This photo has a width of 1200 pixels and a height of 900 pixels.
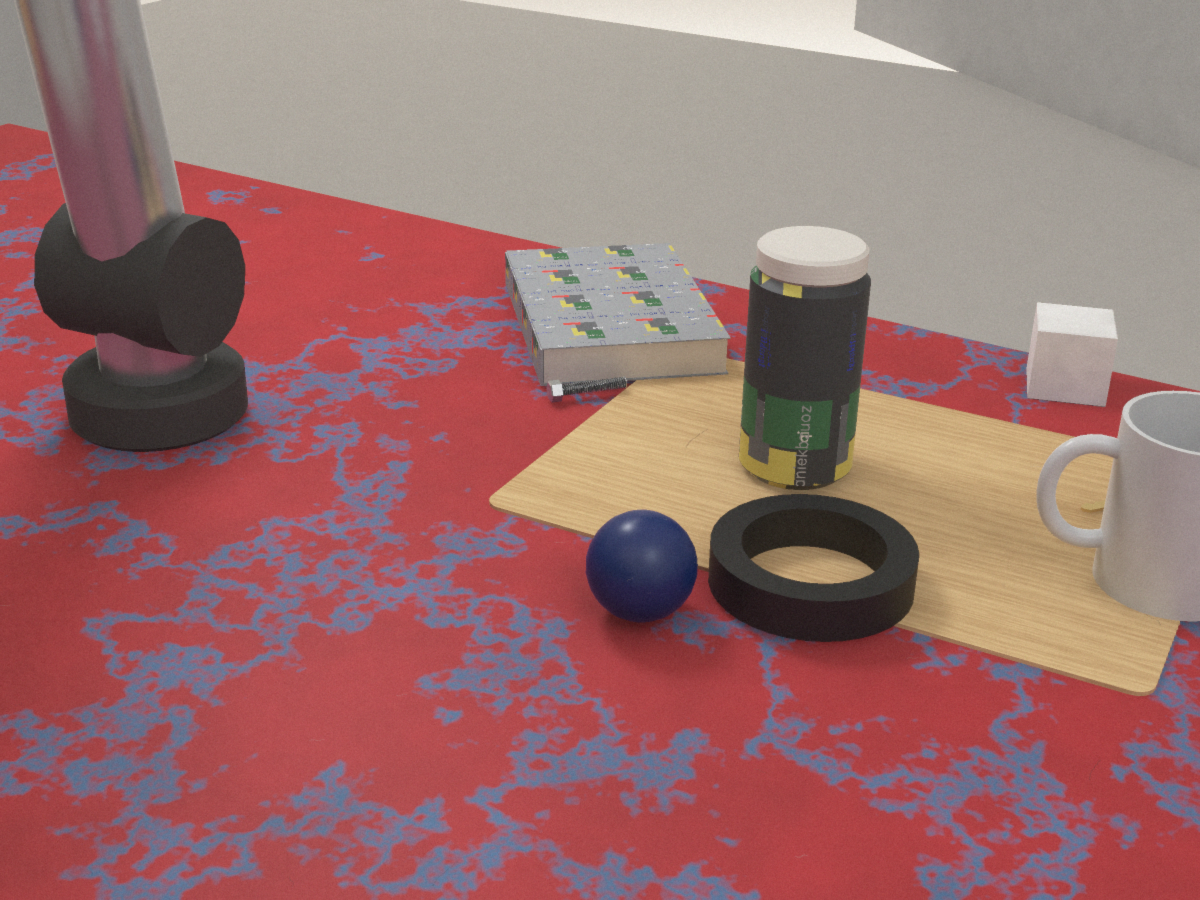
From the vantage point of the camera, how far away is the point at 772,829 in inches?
25.39

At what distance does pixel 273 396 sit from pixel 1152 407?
54.5cm

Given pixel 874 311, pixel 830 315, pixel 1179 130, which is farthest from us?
pixel 1179 130

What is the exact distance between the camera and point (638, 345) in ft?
3.368

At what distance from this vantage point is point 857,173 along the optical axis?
4299 mm

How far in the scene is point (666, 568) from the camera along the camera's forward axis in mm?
750

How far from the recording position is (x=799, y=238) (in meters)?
0.869

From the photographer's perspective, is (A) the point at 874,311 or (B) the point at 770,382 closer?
(B) the point at 770,382

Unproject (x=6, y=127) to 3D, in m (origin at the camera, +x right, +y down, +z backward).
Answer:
(-0.604, -0.328, -1.561)

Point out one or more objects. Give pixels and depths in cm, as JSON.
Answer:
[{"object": "block", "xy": [1071, 354], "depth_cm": 100.4}]

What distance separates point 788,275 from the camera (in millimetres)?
842

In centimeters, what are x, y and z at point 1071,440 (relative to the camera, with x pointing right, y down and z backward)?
(24.2, -0.5, -78.9)

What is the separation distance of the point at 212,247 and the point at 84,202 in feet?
0.259

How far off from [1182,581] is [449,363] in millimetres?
506

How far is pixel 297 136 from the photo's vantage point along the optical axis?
178.66 inches

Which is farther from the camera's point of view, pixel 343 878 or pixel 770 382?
pixel 770 382

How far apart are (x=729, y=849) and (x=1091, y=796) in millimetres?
164

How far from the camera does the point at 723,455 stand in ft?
3.086
